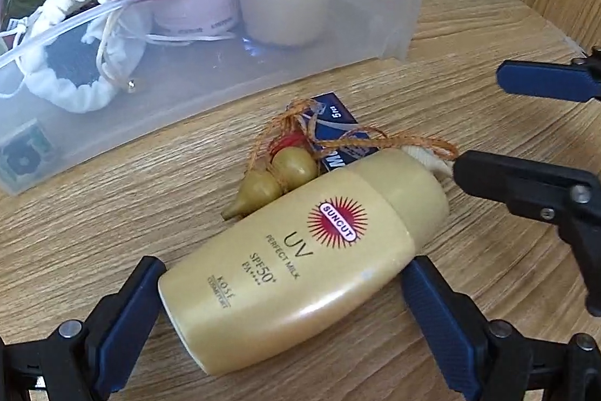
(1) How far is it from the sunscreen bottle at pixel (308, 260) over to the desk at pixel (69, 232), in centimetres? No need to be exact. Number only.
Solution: 11
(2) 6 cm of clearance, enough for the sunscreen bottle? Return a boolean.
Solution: True
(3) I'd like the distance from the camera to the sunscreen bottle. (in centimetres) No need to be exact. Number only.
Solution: 10
